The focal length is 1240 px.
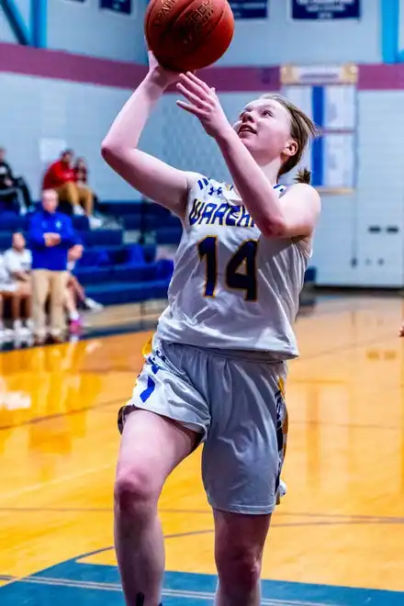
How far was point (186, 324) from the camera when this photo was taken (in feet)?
11.7

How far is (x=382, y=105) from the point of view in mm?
21031

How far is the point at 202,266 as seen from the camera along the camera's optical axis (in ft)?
11.7

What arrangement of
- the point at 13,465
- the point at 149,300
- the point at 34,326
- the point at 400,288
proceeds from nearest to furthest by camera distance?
1. the point at 13,465
2. the point at 34,326
3. the point at 149,300
4. the point at 400,288

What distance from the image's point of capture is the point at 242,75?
856 inches

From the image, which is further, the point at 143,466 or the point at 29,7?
the point at 29,7

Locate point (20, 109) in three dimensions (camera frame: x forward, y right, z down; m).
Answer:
(18.30, -2.69, -2.86)

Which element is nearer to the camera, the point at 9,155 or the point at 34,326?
the point at 34,326

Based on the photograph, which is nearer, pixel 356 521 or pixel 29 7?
pixel 356 521

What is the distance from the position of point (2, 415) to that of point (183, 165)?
13070mm

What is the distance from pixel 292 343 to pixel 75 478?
3337 mm

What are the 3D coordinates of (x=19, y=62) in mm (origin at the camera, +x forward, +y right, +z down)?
(18359, -2709, -3568)

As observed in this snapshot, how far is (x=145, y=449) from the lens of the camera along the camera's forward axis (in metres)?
3.29

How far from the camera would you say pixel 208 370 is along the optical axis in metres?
3.54

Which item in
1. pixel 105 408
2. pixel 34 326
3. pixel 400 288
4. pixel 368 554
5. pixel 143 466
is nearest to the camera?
pixel 143 466

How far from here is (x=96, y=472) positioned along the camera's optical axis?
271 inches

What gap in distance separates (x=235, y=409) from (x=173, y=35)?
3.67ft

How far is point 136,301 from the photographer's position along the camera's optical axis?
17.2 meters

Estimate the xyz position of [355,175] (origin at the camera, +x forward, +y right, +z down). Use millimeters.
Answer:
(21359, 2659, -2199)

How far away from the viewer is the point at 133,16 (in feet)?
68.3

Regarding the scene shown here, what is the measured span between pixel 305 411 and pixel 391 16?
13276mm

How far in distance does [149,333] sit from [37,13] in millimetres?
6744

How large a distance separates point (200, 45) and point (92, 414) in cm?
537
